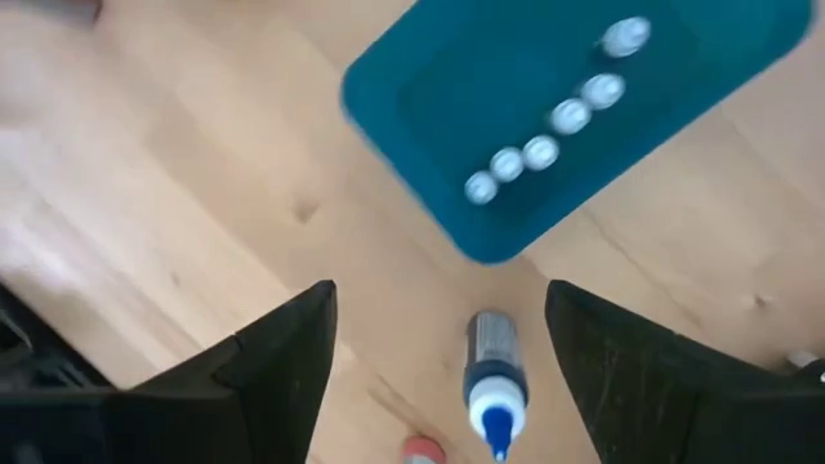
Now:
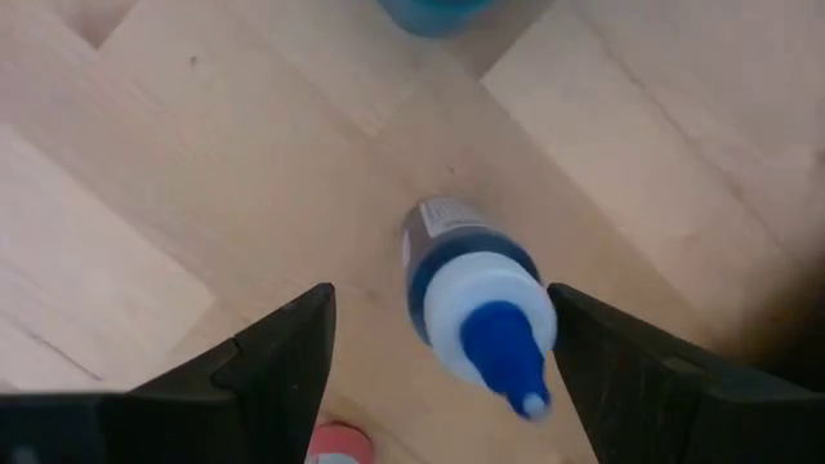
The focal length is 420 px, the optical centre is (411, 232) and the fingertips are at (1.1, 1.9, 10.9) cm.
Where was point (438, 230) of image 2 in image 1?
[481, 354]
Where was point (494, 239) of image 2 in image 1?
[508, 368]
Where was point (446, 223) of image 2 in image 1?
[485, 351]
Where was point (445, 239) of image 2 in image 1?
[483, 364]
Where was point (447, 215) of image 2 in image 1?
[487, 343]
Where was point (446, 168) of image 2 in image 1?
[495, 294]
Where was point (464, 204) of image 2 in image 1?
[504, 318]
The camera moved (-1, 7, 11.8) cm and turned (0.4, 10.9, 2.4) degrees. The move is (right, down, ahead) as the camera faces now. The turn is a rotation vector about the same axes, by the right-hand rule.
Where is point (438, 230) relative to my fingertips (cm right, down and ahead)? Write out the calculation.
Match in image 1: (481, 354)
Lens distortion: small
Without the rotation = (481, 354) rotated by (-0.4, -10.9, -2.4) degrees = (406, 354)
Parallax in y = 354 - 230 = 124 px
Pixels from centre = 354 - 232 = 122 px
Depth = (focal length * move down - pixels from centre * move ahead) / parallax = (420 * 7 - 122 * 11.8) / 124 = (2940 - 1439.6) / 124 = 1500.4 / 124 = 12.1 cm
Right of the camera = (x - centre x) * depth / focal length = (438 - 411) * 12.1 / 420 = 0.8 cm
Down from the camera = (y - centre y) * depth / focal length = (230 - 232) * 12.1 / 420 = -0.1 cm
From the fingertips = (right, down, depth) - fingertips = (0.8, -0.1, 12.1) - (1.1, 1.9, 10.9) = (-0.3, -2.0, 1.2) cm
Between the fingers? no
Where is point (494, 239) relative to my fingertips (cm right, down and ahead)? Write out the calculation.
Match in image 1: (508, 368)
Lens distortion: small
Without the rotation = (508, 368) rotated by (-0.4, -10.9, -2.4) degrees = (432, 365)
Parallax in y = 365 - 239 = 126 px
Pixels from centre = 365 - 232 = 133 px
Depth = (focal length * move down - pixels from centre * move ahead) / parallax = (420 * 7 - 133 * 11.8) / 126 = (2940 - 1569.4) / 126 = 1370.6 / 126 = 10.9 cm
Right of the camera = (x - centre x) * depth / focal length = (494 - 411) * 10.9 / 420 = 2.2 cm
Down from the camera = (y - centre y) * depth / focal length = (239 - 232) * 10.9 / 420 = 0.2 cm
From the fingertips = (right, down, depth) - fingertips = (2.2, 0.2, 10.9) - (1.1, 1.9, 10.9) = (1.1, -1.7, 0.0) cm
Between the fingers? maybe
